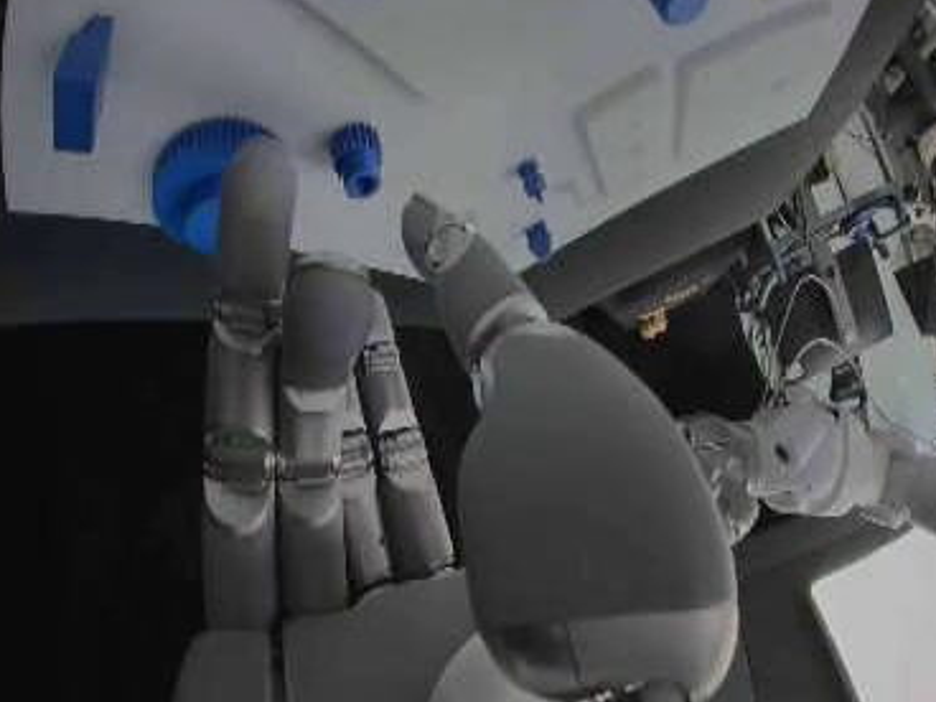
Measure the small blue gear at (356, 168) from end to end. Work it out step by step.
Actual span ≈ 2.6 cm
Opposite edges: (356, 123), (356, 197)
Span in pixels = 197 − 123 = 74 px
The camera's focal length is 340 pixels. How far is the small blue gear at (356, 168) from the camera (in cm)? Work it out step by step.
Depth = focal length × actual span / span in pixels = 340 × 2.6 / 74 = 11.9 cm
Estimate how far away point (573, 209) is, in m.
0.264
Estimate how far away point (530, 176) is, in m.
0.184
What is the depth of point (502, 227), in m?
0.255
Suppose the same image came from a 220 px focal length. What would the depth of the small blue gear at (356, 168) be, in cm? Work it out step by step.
Depth = focal length × actual span / span in pixels = 220 × 2.6 / 74 = 7.7 cm
